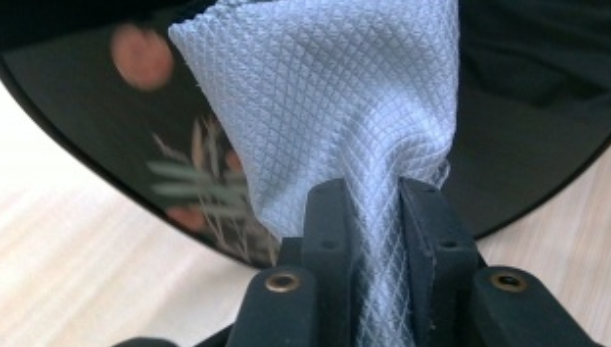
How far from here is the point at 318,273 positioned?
2.82 inches

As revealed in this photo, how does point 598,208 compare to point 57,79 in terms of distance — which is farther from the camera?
point 598,208

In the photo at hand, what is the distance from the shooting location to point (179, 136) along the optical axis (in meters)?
0.137

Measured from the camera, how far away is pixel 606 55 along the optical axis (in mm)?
125

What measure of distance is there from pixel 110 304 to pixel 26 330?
0.037 m

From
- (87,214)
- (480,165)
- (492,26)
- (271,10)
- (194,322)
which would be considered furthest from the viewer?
(87,214)

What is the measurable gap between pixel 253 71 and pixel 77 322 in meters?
0.164

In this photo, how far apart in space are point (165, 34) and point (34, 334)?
0.517ft

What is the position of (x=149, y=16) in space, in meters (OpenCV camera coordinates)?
(-0.039, -0.039, 0.109)

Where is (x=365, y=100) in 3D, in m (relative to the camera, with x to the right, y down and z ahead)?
(0.013, -0.016, 0.093)

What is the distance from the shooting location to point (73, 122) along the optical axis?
0.131m

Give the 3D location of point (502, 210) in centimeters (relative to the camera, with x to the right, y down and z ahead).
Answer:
(8.6, 1.6, 18.0)

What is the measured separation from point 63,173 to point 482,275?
236 millimetres

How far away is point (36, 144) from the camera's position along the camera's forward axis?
0.252 metres

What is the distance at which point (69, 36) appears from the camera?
11.2 cm

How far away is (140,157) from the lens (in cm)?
14.3

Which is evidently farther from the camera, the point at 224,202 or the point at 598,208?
the point at 598,208

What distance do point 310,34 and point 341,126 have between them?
0.067 ft

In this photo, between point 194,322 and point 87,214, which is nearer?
point 194,322

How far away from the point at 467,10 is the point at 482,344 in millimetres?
78

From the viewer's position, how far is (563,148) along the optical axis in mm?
154

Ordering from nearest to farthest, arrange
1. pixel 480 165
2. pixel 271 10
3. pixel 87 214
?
1. pixel 271 10
2. pixel 480 165
3. pixel 87 214

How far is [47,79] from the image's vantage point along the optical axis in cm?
12.0
